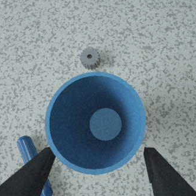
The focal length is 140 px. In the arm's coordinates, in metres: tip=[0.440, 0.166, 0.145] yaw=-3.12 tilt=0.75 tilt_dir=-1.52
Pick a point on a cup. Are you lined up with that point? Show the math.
Cup: pixel (95, 123)
Where the gripper would land, going straight down: (105, 143)
Gap right in the picture ~ -0.014 m
Gap up in the picture ~ 0.023 m
Picture right, in the arm's axes = (cos(yaw), sin(yaw)) = (cos(-3.12), sin(-3.12)) = (-1.000, -0.022)
Picture up, in the arm's axes = (-sin(yaw), cos(yaw)) = (0.022, -1.000)
Move = gap right * picture right + gap up * picture up = -0.014 * (-1.000, -0.022) + 0.023 * (0.022, -1.000) = (0.015, -0.023) m
Target = tip + move = (0.440, 0.166) + (0.015, -0.023) = (0.455, 0.143) m
Distance to move = sqrt(0.015**2 + (-0.023)**2) = 0.027 m
Lined up (within 0.02 m)? 0.027 >= 0.02, so no
